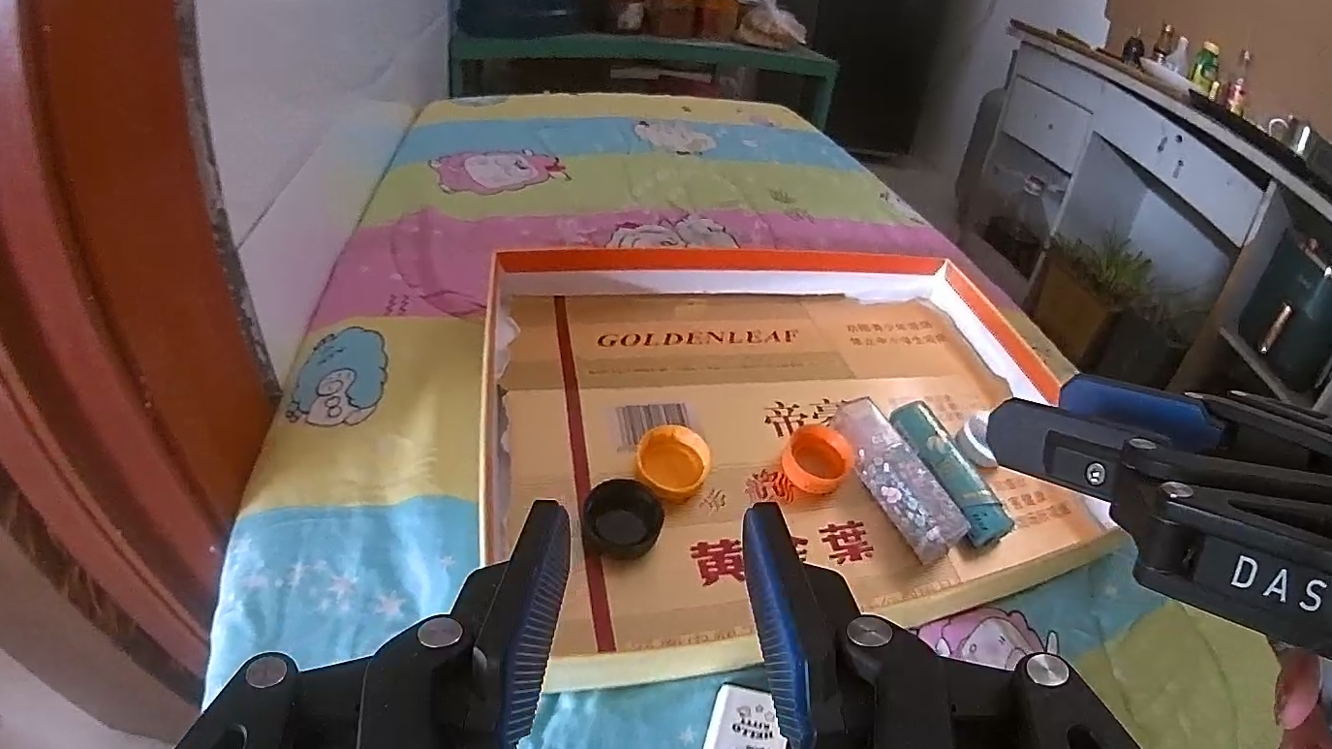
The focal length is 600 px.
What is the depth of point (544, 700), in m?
0.170
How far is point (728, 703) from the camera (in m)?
0.167
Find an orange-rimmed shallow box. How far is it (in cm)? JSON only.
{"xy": [517, 265], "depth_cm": 32.2}
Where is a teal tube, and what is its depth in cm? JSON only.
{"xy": [953, 475], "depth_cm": 24.9}
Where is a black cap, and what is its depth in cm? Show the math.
Position in the image: (624, 518)
Opposite edges: (582, 507), (661, 530)
Apparent span = sqrt((661 - 582)^2 + (530 - 507)^2) = 82 px
Actual span: about 3.0 cm
Distance = focal length * actual span / apparent span = 600 * 3.0 / 82 = 22.0 cm
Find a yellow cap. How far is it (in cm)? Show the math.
Position in the image: (672, 462)
Opposite edges: (639, 440), (703, 483)
Apparent span = sqrt((703 - 639)^2 + (483 - 440)^2) = 77 px
Actual span: about 3.2 cm
Distance = focal length * actual span / apparent span = 600 * 3.2 / 77 = 24.9 cm
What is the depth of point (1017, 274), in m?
1.429
